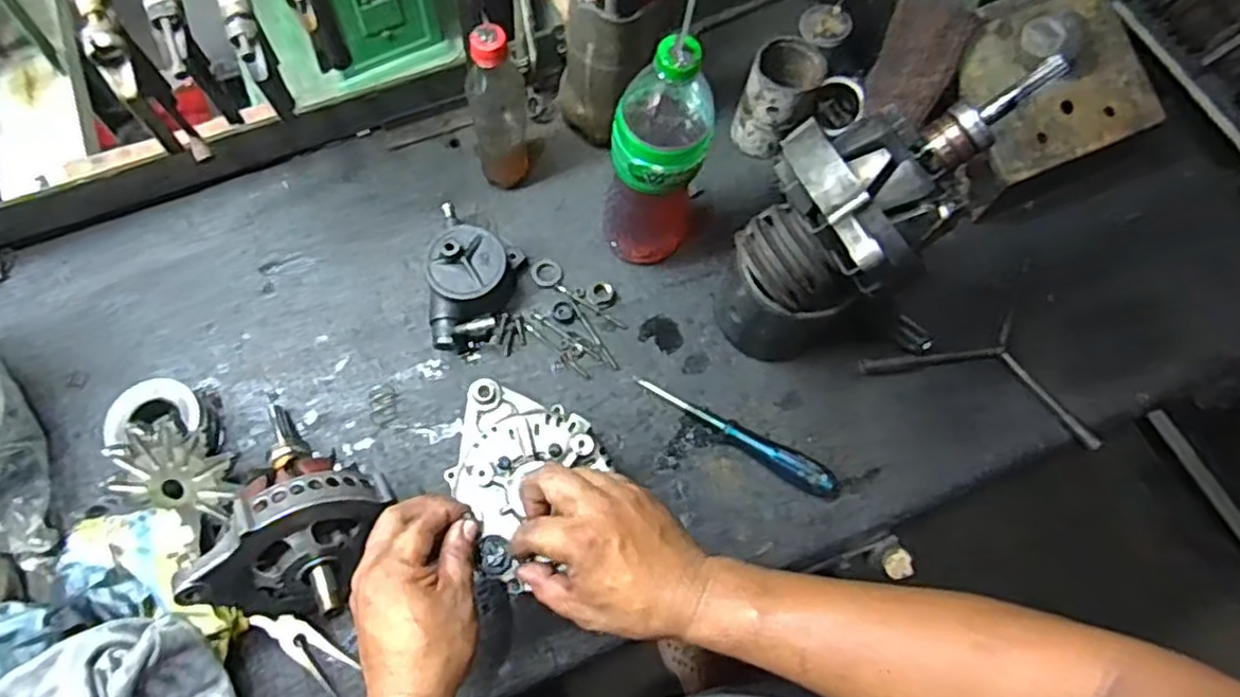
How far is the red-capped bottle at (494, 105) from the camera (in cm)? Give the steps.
Opposite edges: (483, 22), (511, 189)
True size across the view ≈ 16.2 cm
Size in pixels = √((511 - 483)² + (189 - 22)²) = 169 px
Focal length ≈ 740 px
Distance = focal length × true size / size in pixels = 740 × 16.2 / 169 = 70.9 cm
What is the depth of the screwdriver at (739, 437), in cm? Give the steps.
Opposite edges: (636, 383), (839, 492)
True size across the view ≈ 21.2 cm
Size in pixels = √((839 - 636)² + (492 - 383)²) = 230 px
Distance = focal length × true size / size in pixels = 740 × 21.2 / 230 = 68.2 cm
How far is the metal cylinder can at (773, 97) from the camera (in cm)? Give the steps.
Opposite edges: (799, 37), (753, 158)
True size across the view ≈ 13.3 cm
Size in pixels = √((799 - 753)² + (158 - 37)²) = 129 px
Distance = focal length × true size / size in pixels = 740 × 13.3 / 129 = 76.3 cm
